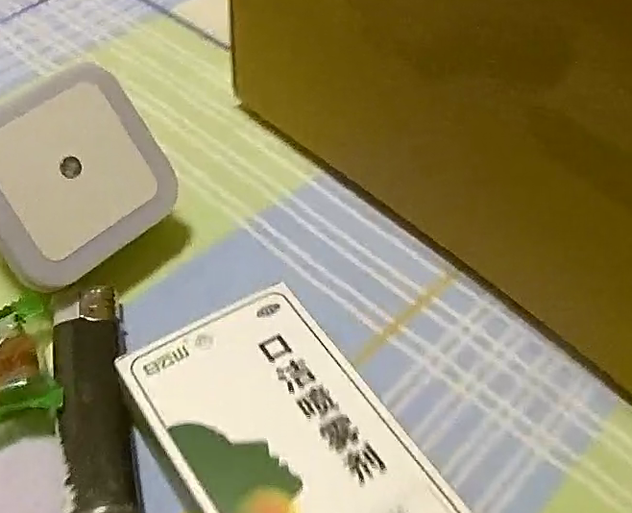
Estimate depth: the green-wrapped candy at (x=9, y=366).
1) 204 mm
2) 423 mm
1)
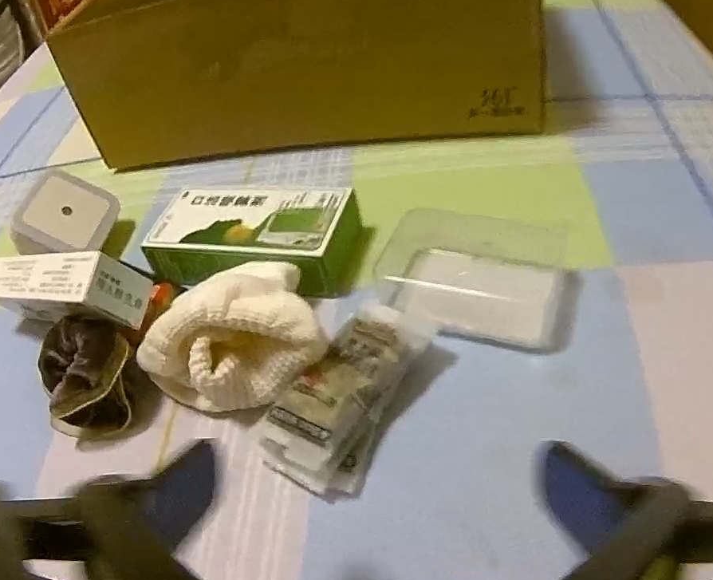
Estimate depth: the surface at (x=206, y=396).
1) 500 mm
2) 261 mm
2)
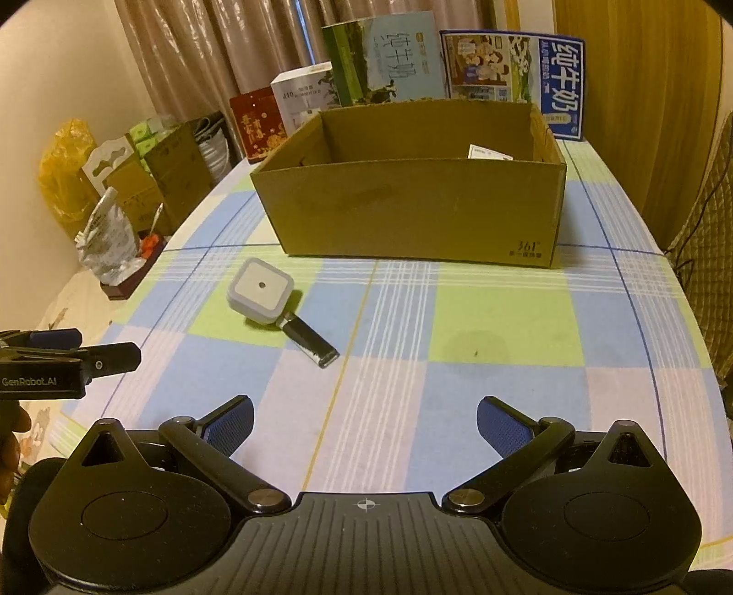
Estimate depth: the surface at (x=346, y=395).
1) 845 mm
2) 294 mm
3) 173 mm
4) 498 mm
2)
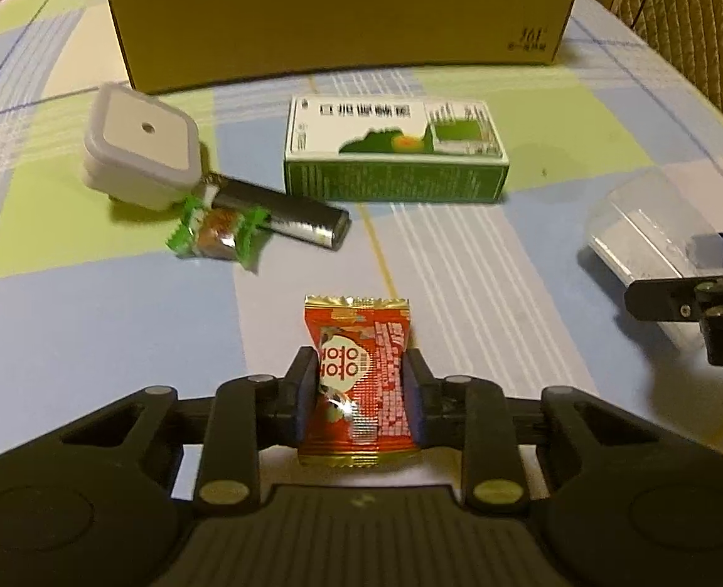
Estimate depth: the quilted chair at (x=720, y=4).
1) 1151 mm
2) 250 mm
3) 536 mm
3)
